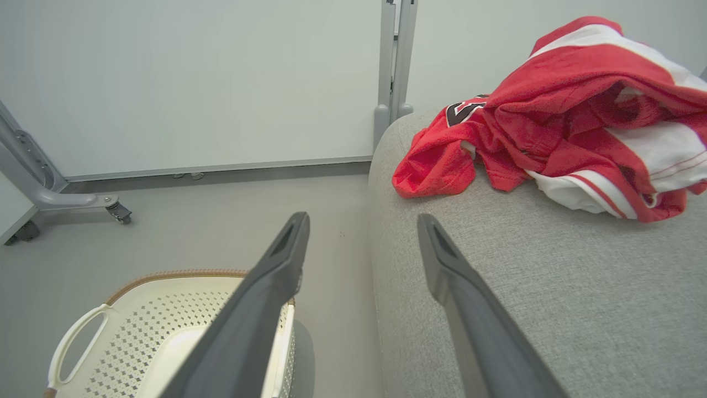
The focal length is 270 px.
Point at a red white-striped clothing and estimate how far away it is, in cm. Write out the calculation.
Position in the image: (587, 125)
Endpoints: (548, 195), (566, 25)
Apparent size = √((566 - 548)² + (195 - 25)²) = 171 px
Actual size ≈ 14.7 cm
Distance = focal length × actual size / apparent size = 270 × 14.7 / 171 = 23.2 cm
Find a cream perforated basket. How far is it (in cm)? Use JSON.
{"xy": [161, 311], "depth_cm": 46.0}
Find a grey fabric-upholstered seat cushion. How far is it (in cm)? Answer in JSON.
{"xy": [595, 277], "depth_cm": 18.9}
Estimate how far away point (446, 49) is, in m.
0.65
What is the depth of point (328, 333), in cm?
50.4
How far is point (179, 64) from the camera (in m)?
0.62
